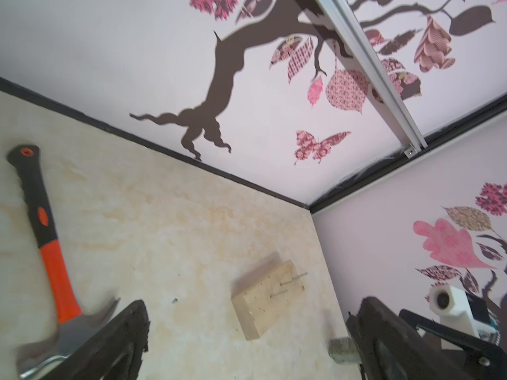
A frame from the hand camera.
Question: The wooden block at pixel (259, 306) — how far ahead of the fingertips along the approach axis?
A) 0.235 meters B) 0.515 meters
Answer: A) 0.235 meters

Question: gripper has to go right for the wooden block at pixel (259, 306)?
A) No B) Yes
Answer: B) Yes

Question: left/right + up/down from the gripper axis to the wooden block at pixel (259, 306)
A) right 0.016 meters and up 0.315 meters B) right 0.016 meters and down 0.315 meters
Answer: B) right 0.016 meters and down 0.315 meters

